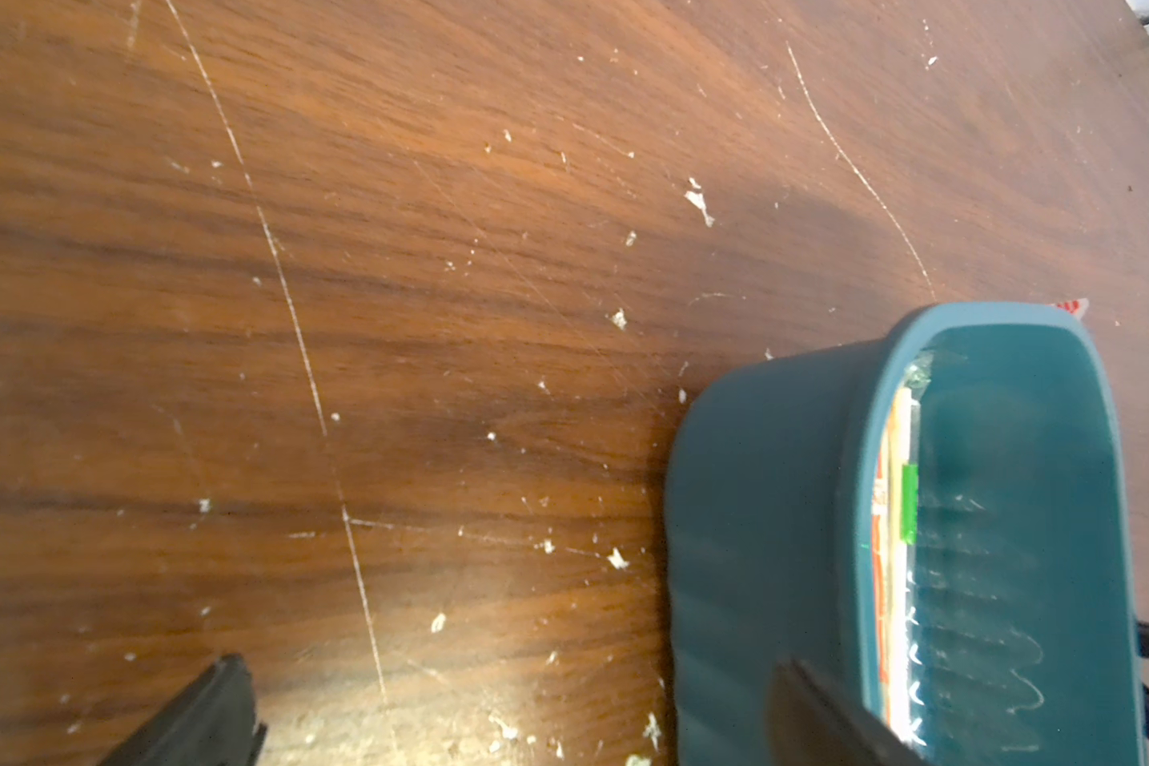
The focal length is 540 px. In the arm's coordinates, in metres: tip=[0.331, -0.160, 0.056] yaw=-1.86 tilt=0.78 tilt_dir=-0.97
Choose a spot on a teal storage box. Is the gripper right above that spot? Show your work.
Teal storage box: at (1022, 634)
Where the gripper would land: (422, 601)
Gap right in the picture ≈ 0.222 m
Gap up in the picture ≈ -0.035 m
Picture right, in the arm's axes = (cos(yaw), sin(yaw)) = (cos(-1.86), sin(-1.86)) = (-0.285, -0.958)
Picture up, in the arm's axes = (-sin(yaw), cos(yaw)) = (0.958, -0.285)
Move = gap right × picture right + gap up × picture up = 0.222 × (-0.285, -0.958) + (-0.035) × (0.958, -0.285) = (-0.097, -0.203) m
New position = tip + move = (0.331, -0.160) + (-0.097, -0.203) = (0.234, -0.363) m
Distance to move = √((-0.097)² + (-0.203)²) = 0.225 m
Lined up (within 0.02 m)? 0.225 ≥ 0.02, so no
